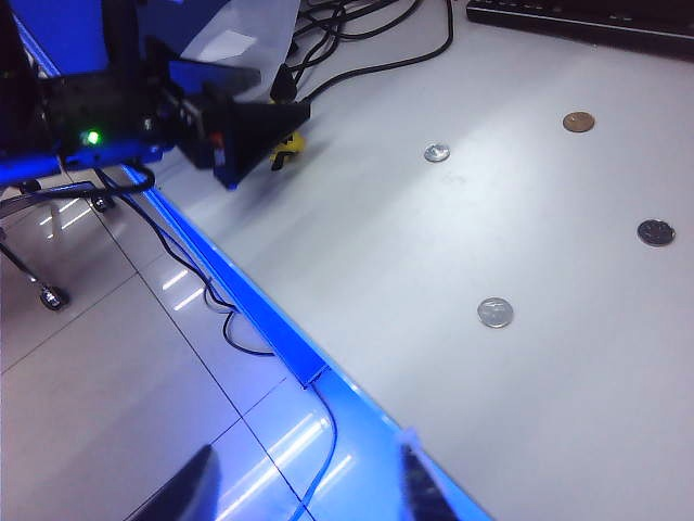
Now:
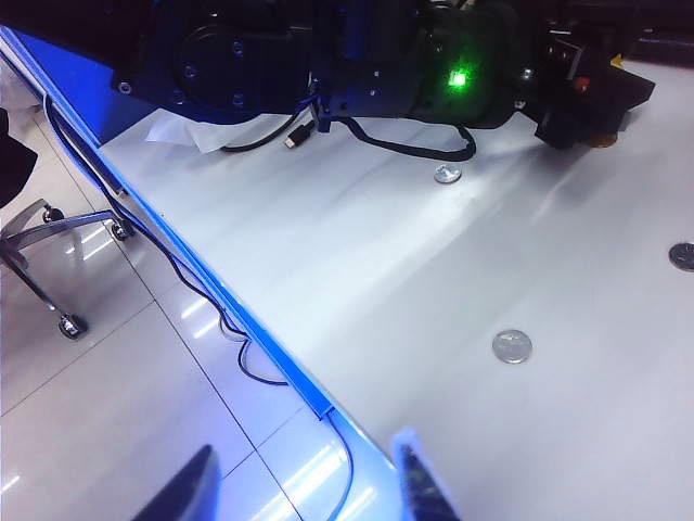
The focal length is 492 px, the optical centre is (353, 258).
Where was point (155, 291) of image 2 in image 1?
[138, 263]
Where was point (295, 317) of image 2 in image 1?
[294, 286]
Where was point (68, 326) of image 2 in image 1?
[50, 297]
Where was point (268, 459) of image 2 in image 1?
[254, 426]
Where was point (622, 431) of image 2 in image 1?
[590, 386]
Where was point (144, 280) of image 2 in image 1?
[126, 252]
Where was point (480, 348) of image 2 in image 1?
[466, 315]
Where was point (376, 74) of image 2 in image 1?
moved
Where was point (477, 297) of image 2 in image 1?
[464, 269]
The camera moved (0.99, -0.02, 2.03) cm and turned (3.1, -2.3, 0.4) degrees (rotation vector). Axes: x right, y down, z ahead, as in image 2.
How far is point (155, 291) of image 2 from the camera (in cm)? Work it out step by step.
Match in image 1: (138, 263)
Lens distortion: small
Without the rotation = (138, 263) rotated by (-3.1, 2.3, -0.4) degrees = (161, 291)
Parallax in x = 161 - 155 = 6 px, too small to triangulate
Depth by eye ~ 156.9 cm
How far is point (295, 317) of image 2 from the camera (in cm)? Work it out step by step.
Match in image 1: (294, 286)
Lens distortion: small
Without the rotation = (294, 286) rotated by (-3.1, 2.3, -0.4) degrees = (314, 313)
Parallax in x = 314 - 295 = 19 px
Pixels from centre = 314 - 353 = -39 px
Depth = (focal length * move right - pixels from centre * move ahead) / parallax = (492 * 0.99 - (-39) * 2.03) / 19 = (487.08 - (-79.17)) / 19 = 566.25 / 19 = 29.8 cm
